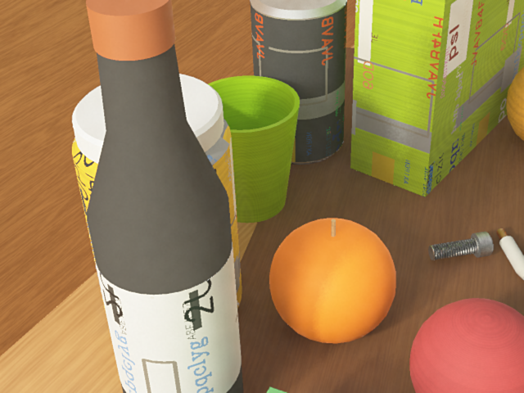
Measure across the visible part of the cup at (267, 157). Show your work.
Physical span ~ 9.4 cm
Endpoints: (250, 76), (279, 211)
Span in pixels = sqrt((279 - 250)**2 + (211 - 76)**2) = 138 px
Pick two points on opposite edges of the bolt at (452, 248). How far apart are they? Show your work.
Physical span ~ 4.0 cm
Endpoints: (429, 253), (492, 242)
Span in pixels = sqrt((492 - 429)**2 + (253 - 242)**2) = 64 px
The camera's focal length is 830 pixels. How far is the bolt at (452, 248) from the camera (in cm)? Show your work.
Distance = focal length * physical span / span in pixels = 830 * 4.0 / 64 = 51.9 cm
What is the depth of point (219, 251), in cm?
34.5
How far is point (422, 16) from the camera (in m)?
0.50
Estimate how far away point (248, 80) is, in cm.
55.8
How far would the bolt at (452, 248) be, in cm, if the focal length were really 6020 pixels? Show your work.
Distance = focal length * physical span / span in pixels = 6020 * 4.0 / 64 = 376.2 cm
